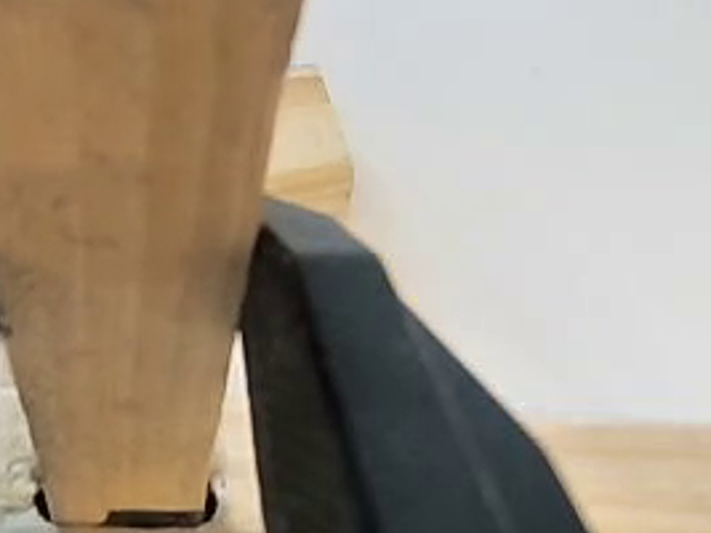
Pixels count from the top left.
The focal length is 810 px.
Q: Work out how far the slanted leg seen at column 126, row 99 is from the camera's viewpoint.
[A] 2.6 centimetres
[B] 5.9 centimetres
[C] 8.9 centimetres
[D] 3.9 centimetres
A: [B]
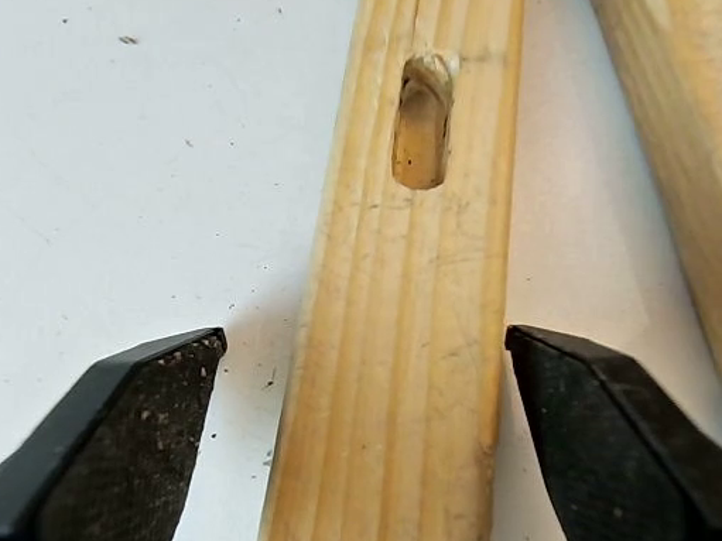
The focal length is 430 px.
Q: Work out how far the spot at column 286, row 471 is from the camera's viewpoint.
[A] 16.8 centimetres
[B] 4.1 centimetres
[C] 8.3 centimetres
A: [C]
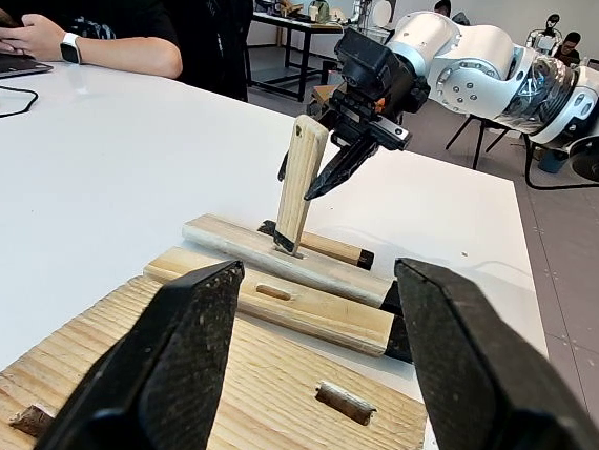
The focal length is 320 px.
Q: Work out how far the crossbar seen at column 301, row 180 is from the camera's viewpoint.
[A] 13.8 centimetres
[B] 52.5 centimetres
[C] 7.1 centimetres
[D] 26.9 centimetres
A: [D]
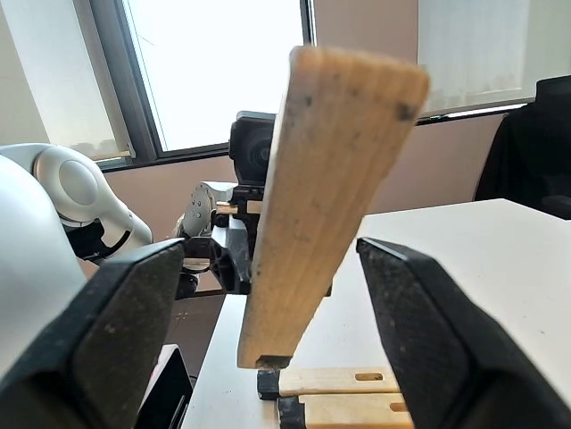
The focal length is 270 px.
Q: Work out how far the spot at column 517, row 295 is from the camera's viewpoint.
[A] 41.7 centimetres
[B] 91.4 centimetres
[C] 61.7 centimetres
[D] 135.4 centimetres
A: [A]
